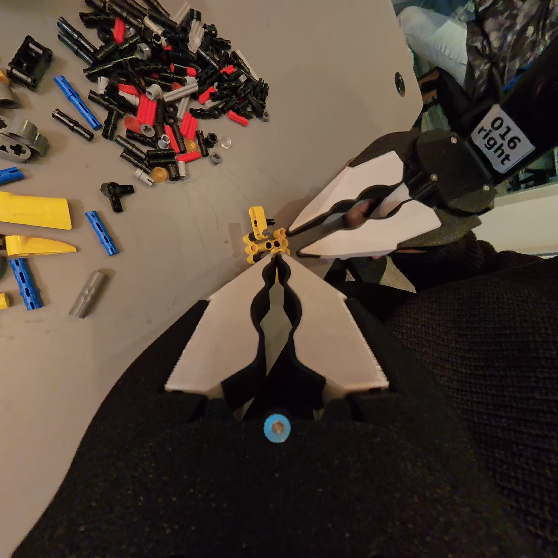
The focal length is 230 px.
I want the one farther from the camera, the point at (454,103) or the point at (502,504).
a. the point at (454,103) b. the point at (502,504)
a. the point at (454,103)
I want the one farther from the camera, the point at (222,321) or the point at (276,99).
a. the point at (276,99) b. the point at (222,321)
a. the point at (276,99)
I want the one farther from the camera, the point at (524,184) or the point at (48,36).
a. the point at (48,36) b. the point at (524,184)
b. the point at (524,184)
Estimate, in the real 3D scene, the distance from the point at (48,36) to the point at (454,103).
a. 696 cm b. 373 cm c. 107 cm d. 200 cm
d. 200 cm
depth from camera for the point at (267,344)
a. 38 cm b. 27 cm c. 19 cm d. 14 cm
c. 19 cm
I need the actual distance from the point at (276,99) to the point at (267,344), not the on-screen one.
a. 12 cm b. 21 cm
b. 21 cm
